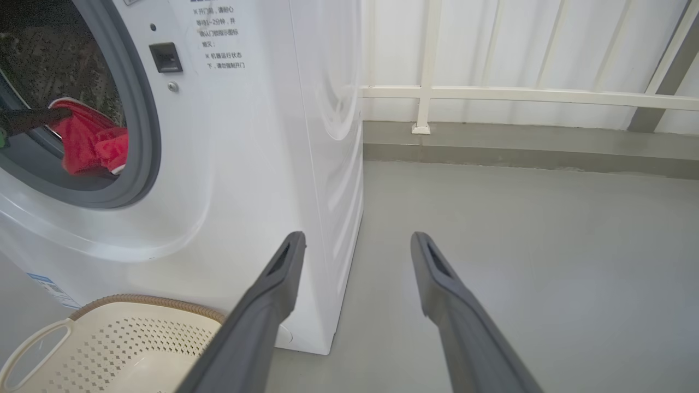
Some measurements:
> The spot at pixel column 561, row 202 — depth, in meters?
Depth: 0.823 meters.
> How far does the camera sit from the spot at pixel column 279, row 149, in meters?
0.228 meters from the camera.
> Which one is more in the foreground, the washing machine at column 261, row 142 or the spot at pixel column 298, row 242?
The spot at pixel column 298, row 242 is nearer.
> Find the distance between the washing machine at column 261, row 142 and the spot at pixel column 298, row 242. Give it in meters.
I'd say 0.156 meters.
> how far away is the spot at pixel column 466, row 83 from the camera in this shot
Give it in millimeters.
Maybe 1069 millimeters.
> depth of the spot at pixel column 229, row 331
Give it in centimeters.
Around 6.5 centimeters.
